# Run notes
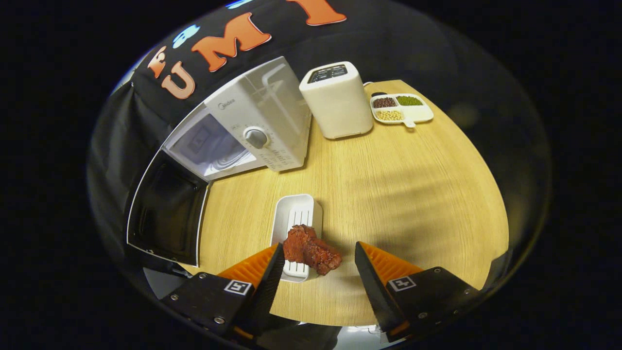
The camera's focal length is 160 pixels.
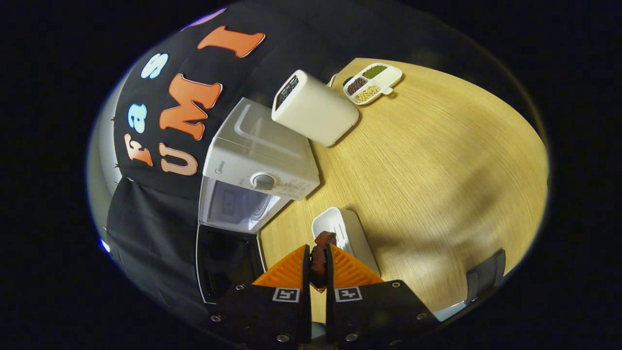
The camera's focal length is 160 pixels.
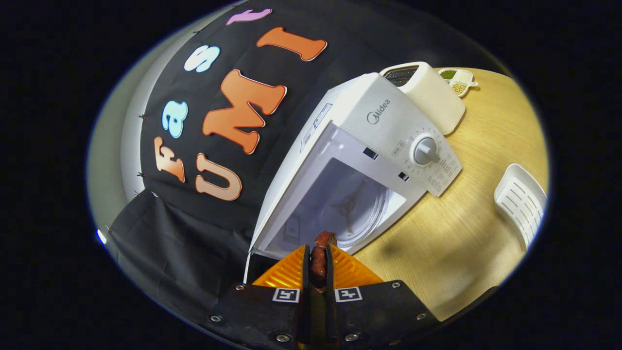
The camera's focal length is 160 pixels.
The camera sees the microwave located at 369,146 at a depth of 155 millimetres.
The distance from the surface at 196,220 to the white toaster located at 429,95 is 1239 millimetres.
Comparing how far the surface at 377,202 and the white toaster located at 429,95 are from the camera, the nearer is the white toaster located at 429,95.
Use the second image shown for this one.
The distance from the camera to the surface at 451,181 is 152 millimetres.
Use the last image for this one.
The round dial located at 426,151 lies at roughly 151 millimetres from the camera.
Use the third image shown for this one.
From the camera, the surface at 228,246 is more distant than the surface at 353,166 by 604 millimetres.
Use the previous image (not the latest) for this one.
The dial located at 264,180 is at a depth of 280 millimetres.
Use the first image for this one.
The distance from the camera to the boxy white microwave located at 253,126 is 233 millimetres.
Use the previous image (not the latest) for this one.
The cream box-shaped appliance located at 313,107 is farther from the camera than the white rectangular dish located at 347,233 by 57 millimetres.
